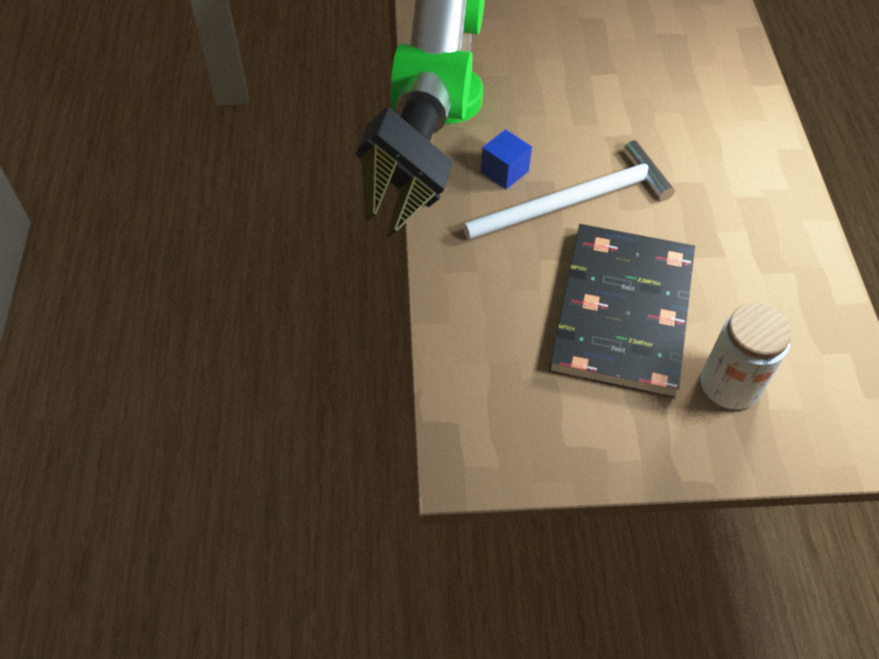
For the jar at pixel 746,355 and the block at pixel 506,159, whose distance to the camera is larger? block
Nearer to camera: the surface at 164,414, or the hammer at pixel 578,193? hammer at pixel 578,193
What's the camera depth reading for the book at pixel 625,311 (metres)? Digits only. 1.27
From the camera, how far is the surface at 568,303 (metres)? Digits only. 1.27
